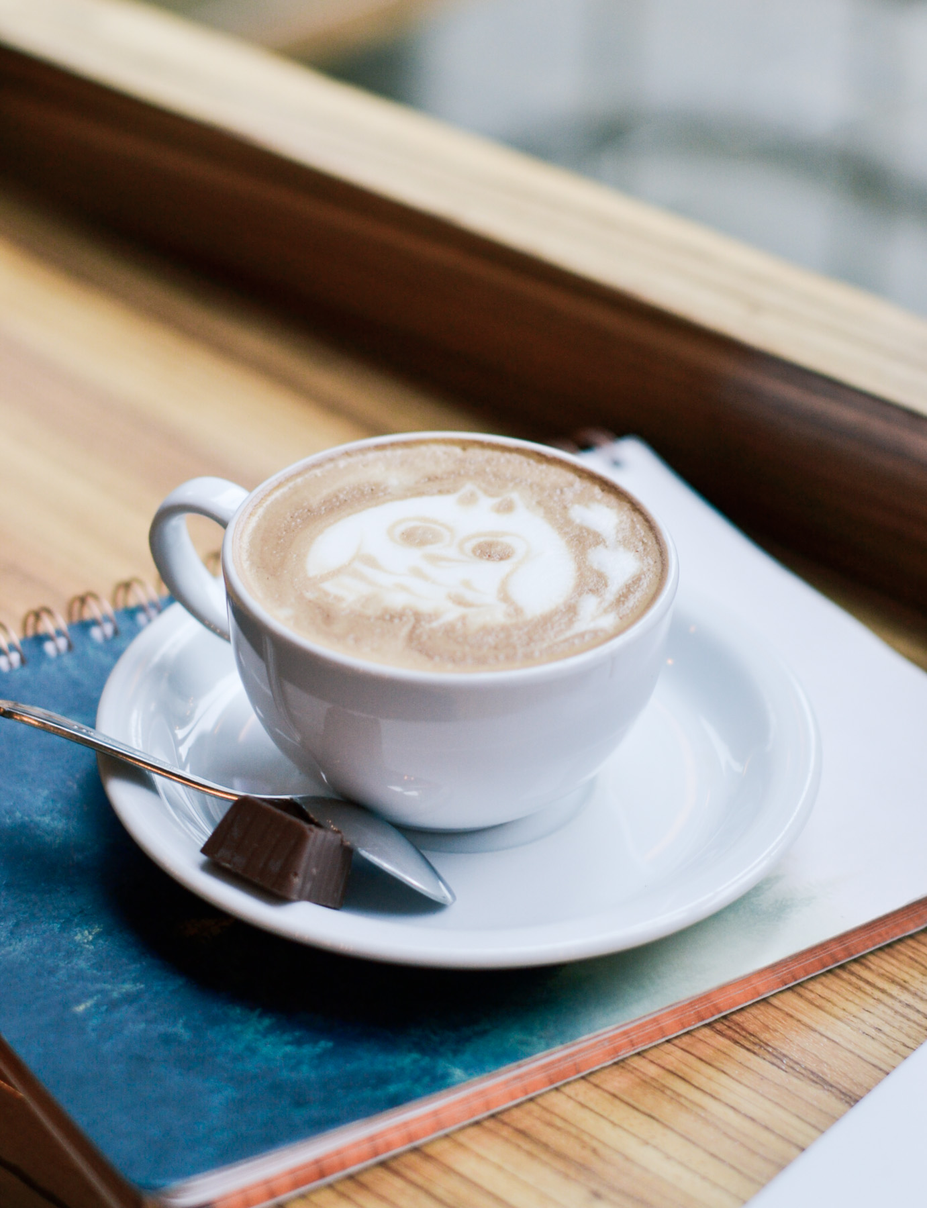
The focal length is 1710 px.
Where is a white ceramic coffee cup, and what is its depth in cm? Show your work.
Pixel: (409, 708)
Endpoints: (162, 578), (608, 755)
Apparent size = sqrt((608 - 162)^2 + (755 - 578)^2) = 480 px
True size ≈ 10.3 cm
Depth = focal length * true size / apparent size = 1710 * 10.3 / 480 = 36.7 cm
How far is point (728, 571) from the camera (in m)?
0.50
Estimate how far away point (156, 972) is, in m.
0.35
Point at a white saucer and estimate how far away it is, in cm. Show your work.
Pixel: (508, 875)
Endpoints: (107, 792), (807, 812)
Apparent size = sqrt((807 - 107)^2 + (812 - 792)^2) = 700 px
True size ≈ 16.0 cm
Depth = focal length * true size / apparent size = 1710 * 16.0 / 700 = 39.1 cm
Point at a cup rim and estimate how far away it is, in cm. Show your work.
Pixel: (450, 678)
Endpoints: (221, 562), (674, 594)
Apparent size = sqrt((674 - 221)^2 + (594 - 562)^2) = 454 px
True size ≈ 9.6 cm
Depth = focal length * true size / apparent size = 1710 * 9.6 / 454 = 36.2 cm
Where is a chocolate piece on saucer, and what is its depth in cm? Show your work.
Pixel: (282, 851)
Endpoints: (219, 824), (347, 880)
Apparent size = sqrt((347 - 219)^2 + (880 - 824)^2) = 140 px
True size ≈ 2.9 cm
Depth = focal length * true size / apparent size = 1710 * 2.9 / 140 = 35.4 cm
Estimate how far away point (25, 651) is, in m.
0.46
